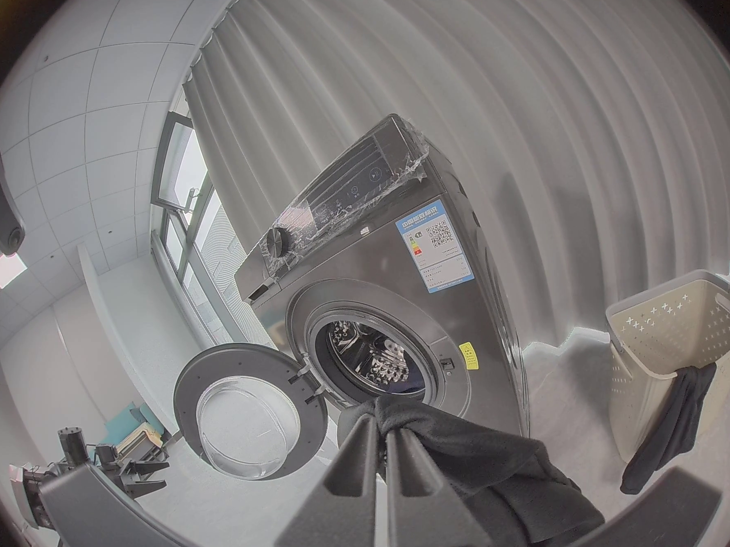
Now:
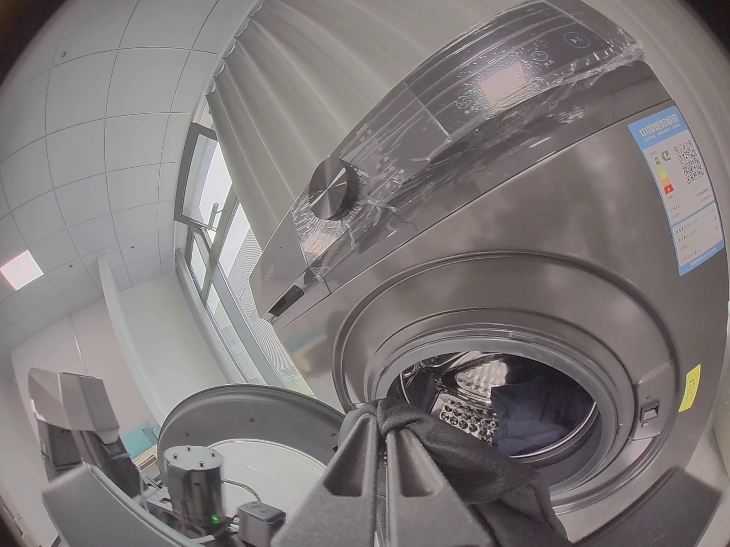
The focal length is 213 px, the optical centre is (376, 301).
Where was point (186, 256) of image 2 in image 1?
[162, 236]
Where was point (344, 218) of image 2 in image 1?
[283, 257]
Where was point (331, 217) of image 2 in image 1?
[277, 256]
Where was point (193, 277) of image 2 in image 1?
[169, 257]
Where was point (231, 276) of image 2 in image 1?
[204, 252]
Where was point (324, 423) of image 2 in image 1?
[282, 364]
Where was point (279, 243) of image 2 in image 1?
[253, 260]
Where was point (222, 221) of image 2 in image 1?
[198, 205]
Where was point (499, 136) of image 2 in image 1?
[337, 232]
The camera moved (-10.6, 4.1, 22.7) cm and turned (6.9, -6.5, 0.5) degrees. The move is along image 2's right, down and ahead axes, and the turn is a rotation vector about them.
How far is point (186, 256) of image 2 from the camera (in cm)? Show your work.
In image 1: (162, 236)
Lens distortion: too large to triangulate
Depth: about 295.0 cm
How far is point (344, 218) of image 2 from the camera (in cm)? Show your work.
In image 1: (283, 257)
Lens distortion: small
Corrected for the turn = (283, 257) rotated by (-6.9, 6.5, -0.5) degrees = (312, 285)
Parallax in y = 285 - 218 = 67 px
Pixels from centre = 285 - 301 = -16 px
Depth = (focal length * move down - pixels from centre * move ahead) / parallax = (213 * 4.1 - (-16) * 22.7) / 67 = (873.3 - (-363.2)) / 67 = 1236.5 / 67 = 18.5 cm
